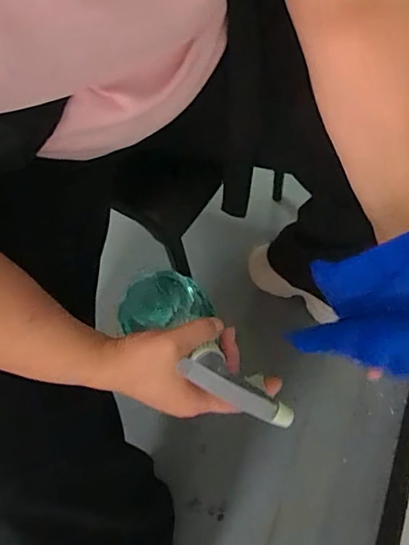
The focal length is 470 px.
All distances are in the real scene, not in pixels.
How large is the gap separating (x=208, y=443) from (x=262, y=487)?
11.3 cm

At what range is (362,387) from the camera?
819 millimetres

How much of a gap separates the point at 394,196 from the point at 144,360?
0.245 m

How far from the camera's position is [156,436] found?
2.511 ft

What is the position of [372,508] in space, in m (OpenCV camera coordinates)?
(0.274, 0.383, 0.746)

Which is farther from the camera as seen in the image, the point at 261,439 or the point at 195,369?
the point at 261,439

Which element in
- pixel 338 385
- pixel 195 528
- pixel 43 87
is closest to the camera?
pixel 43 87

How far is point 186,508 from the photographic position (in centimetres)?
74.9

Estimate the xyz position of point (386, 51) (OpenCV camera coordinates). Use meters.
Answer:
(0.129, -0.155, 0.323)

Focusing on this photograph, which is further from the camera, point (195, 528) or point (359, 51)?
point (195, 528)

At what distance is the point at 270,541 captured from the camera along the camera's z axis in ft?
2.415

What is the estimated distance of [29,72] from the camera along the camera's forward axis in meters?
0.267

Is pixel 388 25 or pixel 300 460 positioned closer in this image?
pixel 388 25

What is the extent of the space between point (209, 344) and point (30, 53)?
223 mm

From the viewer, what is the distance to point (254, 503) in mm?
761

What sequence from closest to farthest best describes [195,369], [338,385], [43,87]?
[43,87]
[195,369]
[338,385]

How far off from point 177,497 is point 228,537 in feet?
0.330

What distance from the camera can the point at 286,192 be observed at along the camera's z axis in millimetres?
1006

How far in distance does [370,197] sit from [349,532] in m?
0.591

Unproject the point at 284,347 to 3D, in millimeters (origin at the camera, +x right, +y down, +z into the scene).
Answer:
(149, 139, 863)

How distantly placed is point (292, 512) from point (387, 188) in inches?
23.19

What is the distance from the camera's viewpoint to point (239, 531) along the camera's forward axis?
0.743 metres

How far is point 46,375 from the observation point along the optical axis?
34.5 centimetres
